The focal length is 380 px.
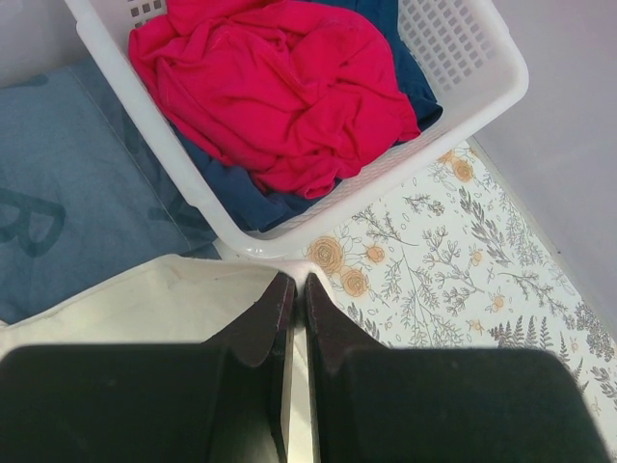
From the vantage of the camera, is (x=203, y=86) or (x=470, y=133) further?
(x=470, y=133)

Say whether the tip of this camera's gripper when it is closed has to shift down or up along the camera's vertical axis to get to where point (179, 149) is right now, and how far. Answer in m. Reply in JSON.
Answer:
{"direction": "up", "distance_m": 0.074}

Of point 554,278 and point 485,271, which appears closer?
point 485,271

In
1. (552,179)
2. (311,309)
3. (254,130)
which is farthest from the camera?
(552,179)

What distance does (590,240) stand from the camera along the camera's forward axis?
46.2 centimetres

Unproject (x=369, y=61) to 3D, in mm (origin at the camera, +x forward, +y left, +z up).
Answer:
(375, -69, 173)

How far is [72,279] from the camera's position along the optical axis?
278 millimetres

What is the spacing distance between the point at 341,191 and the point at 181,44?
183mm

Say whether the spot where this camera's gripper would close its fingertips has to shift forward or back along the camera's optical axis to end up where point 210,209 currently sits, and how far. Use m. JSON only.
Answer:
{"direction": "forward", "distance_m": 0.097}

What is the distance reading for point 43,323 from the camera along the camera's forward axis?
26.8 centimetres

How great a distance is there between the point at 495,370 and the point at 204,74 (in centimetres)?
32.6

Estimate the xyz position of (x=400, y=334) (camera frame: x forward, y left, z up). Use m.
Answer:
(0.388, -0.102, -0.102)

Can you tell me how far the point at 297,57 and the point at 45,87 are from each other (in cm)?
21.8

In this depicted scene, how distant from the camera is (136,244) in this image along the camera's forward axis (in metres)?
0.297

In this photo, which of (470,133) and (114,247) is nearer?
(114,247)

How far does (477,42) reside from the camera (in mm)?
382

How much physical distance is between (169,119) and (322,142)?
5.21 inches

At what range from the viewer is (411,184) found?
1.402ft

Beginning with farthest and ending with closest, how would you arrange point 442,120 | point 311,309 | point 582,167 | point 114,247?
point 582,167, point 442,120, point 114,247, point 311,309

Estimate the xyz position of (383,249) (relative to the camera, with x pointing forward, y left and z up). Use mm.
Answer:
(400, -87, -15)

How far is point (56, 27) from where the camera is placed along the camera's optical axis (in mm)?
304

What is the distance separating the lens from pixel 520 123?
44.1 centimetres

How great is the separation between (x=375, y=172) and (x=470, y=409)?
29.8 centimetres

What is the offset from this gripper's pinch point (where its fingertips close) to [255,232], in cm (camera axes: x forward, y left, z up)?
(13.6, 3.3, 2.0)

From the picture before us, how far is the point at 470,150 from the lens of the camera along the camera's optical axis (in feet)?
1.525

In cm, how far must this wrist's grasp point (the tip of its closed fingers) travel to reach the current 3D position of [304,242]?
11.3

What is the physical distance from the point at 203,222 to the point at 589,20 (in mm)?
391
